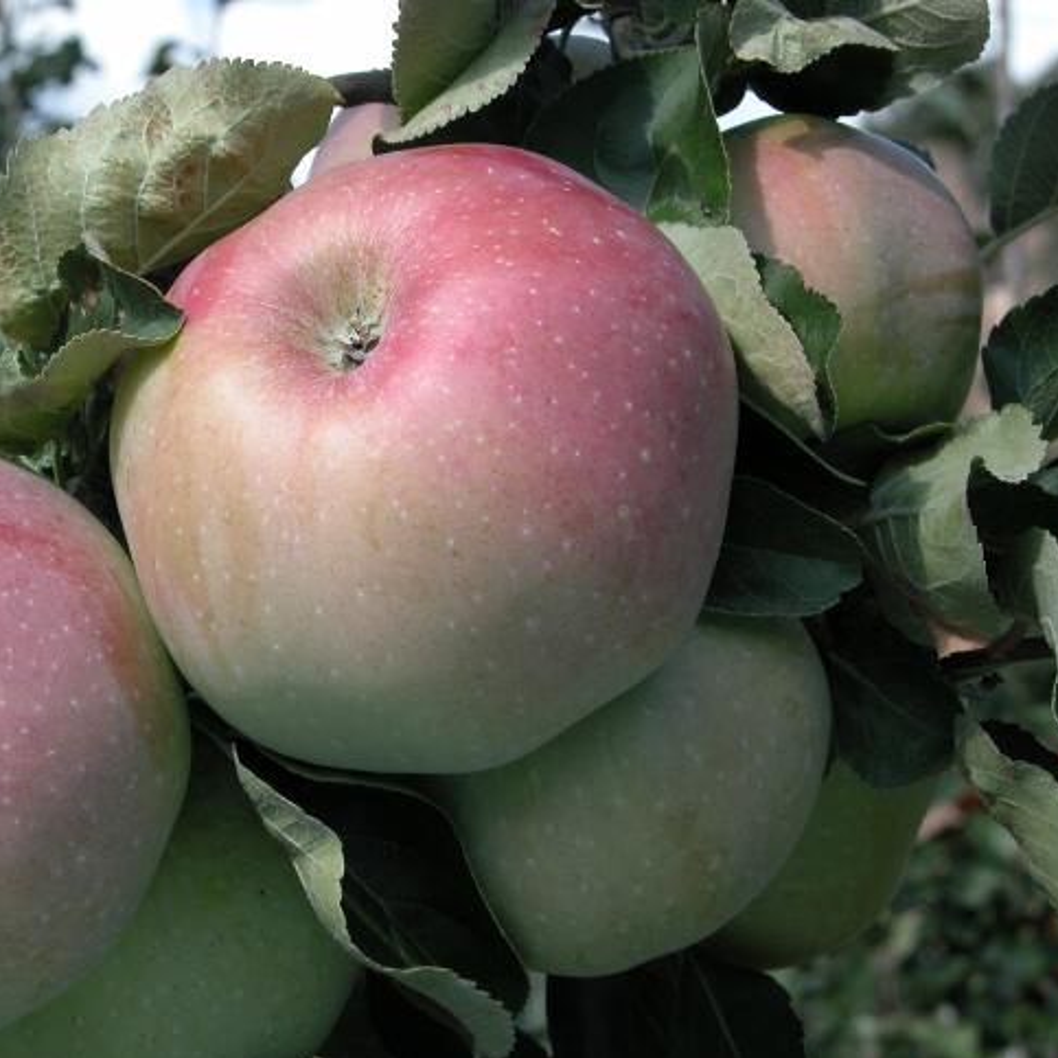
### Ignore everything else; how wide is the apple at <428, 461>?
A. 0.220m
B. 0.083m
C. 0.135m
B

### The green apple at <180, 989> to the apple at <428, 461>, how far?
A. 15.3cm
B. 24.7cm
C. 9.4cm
C

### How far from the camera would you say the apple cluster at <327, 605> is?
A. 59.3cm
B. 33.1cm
B

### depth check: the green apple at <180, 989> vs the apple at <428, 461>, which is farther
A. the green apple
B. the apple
A

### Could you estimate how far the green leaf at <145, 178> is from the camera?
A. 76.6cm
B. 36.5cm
B

